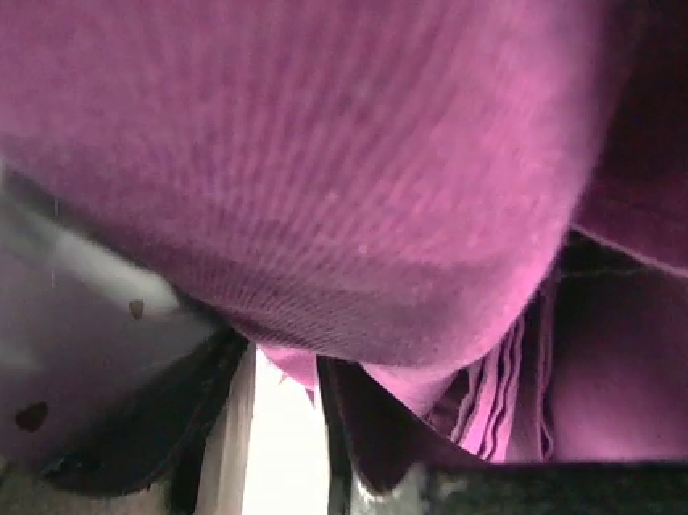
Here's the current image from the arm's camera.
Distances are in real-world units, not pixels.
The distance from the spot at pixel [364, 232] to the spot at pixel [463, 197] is 13 mm.
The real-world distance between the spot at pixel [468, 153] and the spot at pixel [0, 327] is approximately 55 mm.
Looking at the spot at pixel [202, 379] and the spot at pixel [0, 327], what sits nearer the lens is the spot at pixel [0, 327].
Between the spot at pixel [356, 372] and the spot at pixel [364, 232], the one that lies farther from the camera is the spot at pixel [356, 372].
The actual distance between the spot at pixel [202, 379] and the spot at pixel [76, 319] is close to 28 mm.
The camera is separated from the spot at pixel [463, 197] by 72 mm.
